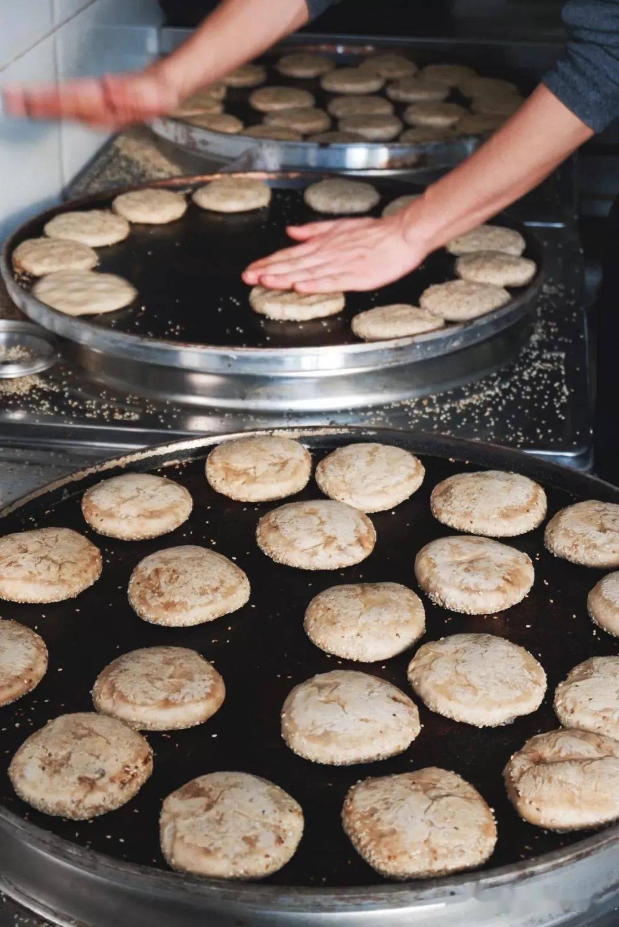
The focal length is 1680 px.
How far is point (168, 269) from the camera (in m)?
1.81
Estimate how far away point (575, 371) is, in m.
1.72
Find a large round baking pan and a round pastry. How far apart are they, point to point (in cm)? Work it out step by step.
Large round baking pan: at (312, 149), depth ≈ 211.0 cm
Round pastry: at (420, 824), depth ≈ 119.1 cm
Gap across the image ≈ 65.3 cm
Depth gap = 211.0 − 119.1 = 91.9 cm
Distance = √(gap across the image² + depth gap²) = √(65.3² + 91.9²) = 112.7 cm
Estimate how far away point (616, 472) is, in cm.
188.7
